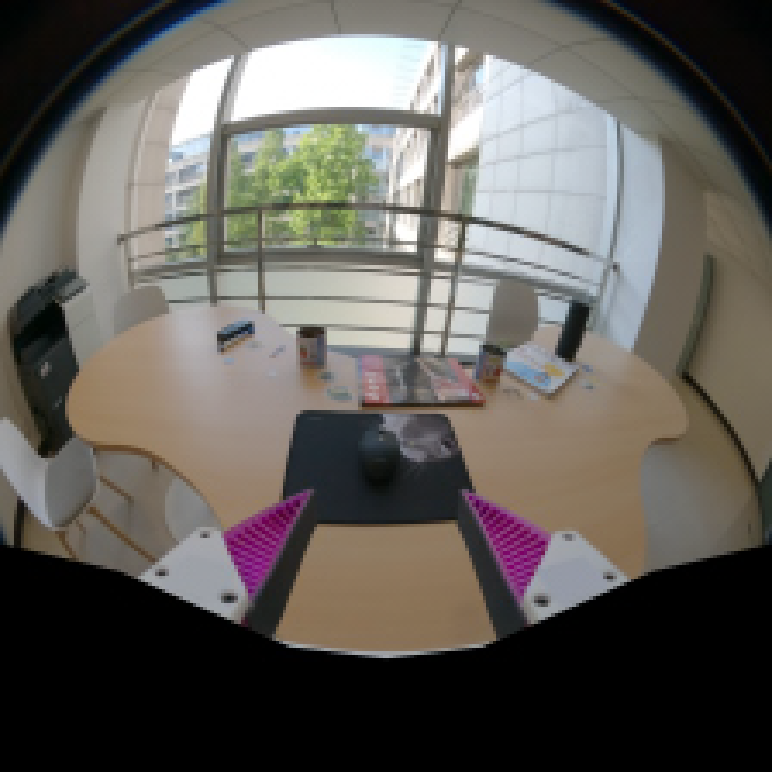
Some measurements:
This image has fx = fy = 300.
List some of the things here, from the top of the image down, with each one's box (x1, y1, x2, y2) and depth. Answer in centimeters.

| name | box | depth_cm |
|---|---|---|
| white chair | [486, 279, 538, 348] | 157.7 |
| black cylindrical speaker | [555, 300, 589, 362] | 84.2 |
| mug | [296, 327, 327, 365] | 67.9 |
| magazine | [503, 341, 579, 396] | 83.1 |
| mug | [476, 345, 507, 383] | 69.0 |
| magazine | [358, 355, 486, 407] | 69.6 |
| black mouse pad | [283, 410, 472, 524] | 46.9 |
| black computer mouse | [358, 427, 400, 482] | 44.9 |

